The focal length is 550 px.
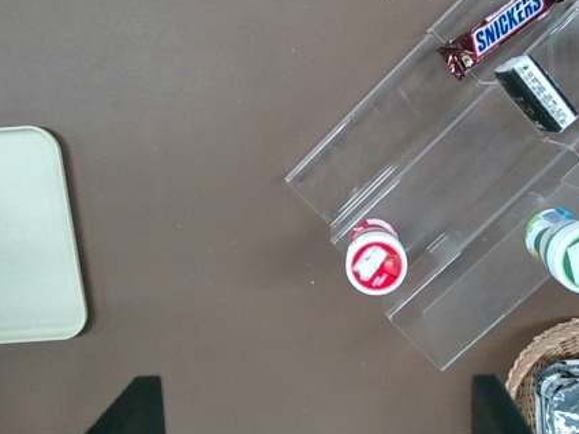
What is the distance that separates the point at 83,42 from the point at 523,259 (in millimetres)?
545

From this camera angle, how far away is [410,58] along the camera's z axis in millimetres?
578

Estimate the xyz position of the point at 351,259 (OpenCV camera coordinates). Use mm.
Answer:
(51, 35, 445)

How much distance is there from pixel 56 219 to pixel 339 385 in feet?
1.275

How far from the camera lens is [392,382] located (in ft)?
2.165

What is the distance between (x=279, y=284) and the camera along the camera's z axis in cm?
65.3

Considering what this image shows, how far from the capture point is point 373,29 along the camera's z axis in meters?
0.582

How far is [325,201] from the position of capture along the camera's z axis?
0.627 meters

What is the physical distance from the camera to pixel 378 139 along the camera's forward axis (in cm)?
60.4

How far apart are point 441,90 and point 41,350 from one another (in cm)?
57.3

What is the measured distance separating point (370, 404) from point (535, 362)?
0.668 ft

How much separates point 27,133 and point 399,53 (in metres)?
0.430

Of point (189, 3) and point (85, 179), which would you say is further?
point (85, 179)

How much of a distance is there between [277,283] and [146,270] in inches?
6.17

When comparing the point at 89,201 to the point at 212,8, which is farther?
the point at 89,201

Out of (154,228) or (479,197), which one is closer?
(479,197)

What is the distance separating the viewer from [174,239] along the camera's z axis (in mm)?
662

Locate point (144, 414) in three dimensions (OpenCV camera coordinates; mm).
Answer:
(-33, 46, 133)

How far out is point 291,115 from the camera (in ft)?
2.011

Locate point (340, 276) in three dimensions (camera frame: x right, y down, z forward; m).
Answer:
(0.061, 0.070, 0.643)

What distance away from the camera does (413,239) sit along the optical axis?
2.007 ft
